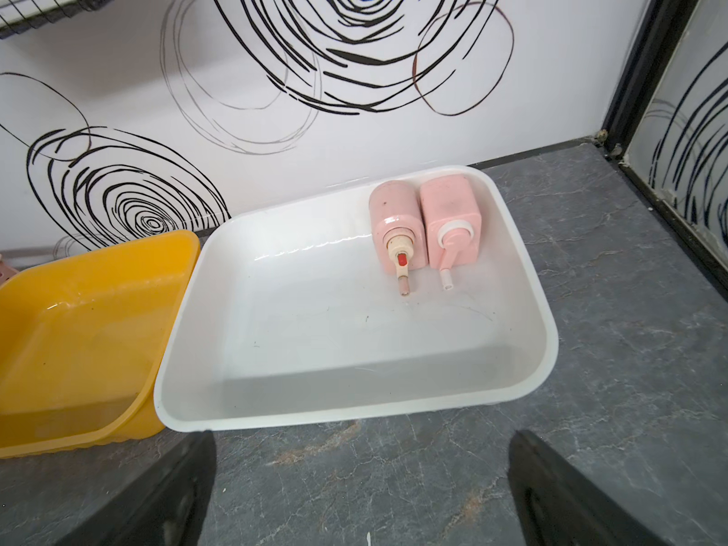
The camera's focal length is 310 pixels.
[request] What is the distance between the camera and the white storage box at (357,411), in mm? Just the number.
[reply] 229
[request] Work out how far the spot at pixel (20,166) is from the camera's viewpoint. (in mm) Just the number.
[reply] 469
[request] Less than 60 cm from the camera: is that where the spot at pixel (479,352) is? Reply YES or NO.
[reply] YES
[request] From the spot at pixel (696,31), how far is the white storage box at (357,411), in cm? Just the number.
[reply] 50.2
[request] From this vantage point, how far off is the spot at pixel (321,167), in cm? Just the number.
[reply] 48.4
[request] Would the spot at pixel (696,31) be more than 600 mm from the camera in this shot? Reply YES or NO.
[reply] NO
